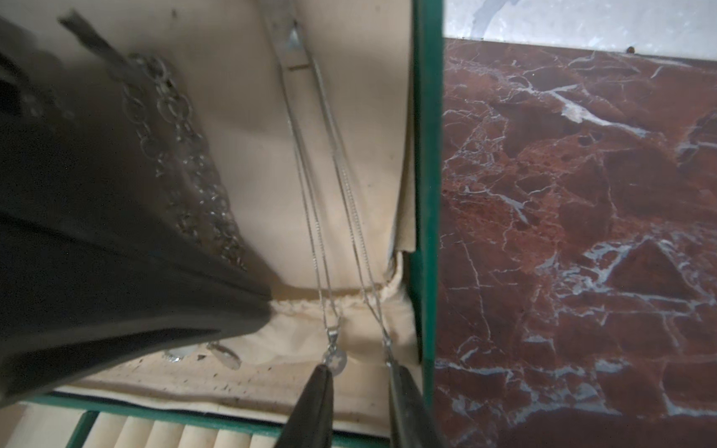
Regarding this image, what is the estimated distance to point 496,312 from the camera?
0.594 feet

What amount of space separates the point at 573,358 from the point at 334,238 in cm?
16.2

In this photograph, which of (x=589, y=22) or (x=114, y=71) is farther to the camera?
(x=589, y=22)

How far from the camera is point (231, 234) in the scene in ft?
0.337

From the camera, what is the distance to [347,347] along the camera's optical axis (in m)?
0.112

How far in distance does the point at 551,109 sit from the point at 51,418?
1.310 feet

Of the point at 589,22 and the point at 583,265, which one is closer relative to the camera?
the point at 583,265

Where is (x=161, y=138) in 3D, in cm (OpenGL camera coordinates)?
(-5.9, 2.4, -8.3)

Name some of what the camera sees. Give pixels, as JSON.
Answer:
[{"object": "chunky silver jewelry chain", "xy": [174, 109]}]

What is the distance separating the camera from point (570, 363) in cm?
16.1

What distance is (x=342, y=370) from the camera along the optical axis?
0.116 meters

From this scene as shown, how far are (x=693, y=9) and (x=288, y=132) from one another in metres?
0.434

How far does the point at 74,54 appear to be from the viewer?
0.072 m

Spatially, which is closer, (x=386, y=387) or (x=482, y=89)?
(x=386, y=387)

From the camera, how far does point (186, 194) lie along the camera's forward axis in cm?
9.3

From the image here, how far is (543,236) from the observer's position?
0.660 ft

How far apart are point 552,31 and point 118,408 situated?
0.495 metres

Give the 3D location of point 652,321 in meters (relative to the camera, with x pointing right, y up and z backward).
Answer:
(0.172, -0.053, -0.165)
